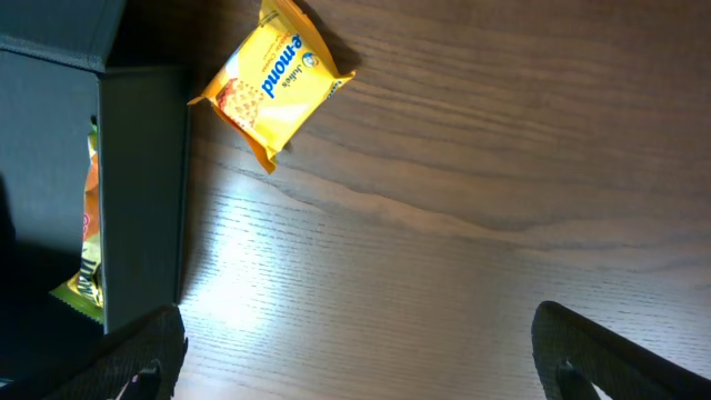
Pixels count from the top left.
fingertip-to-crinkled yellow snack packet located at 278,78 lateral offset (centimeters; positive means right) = -3.9
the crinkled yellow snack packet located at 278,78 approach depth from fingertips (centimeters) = 12.5
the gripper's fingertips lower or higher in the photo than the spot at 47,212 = lower
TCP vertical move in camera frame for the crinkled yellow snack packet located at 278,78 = up
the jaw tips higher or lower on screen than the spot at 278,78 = lower
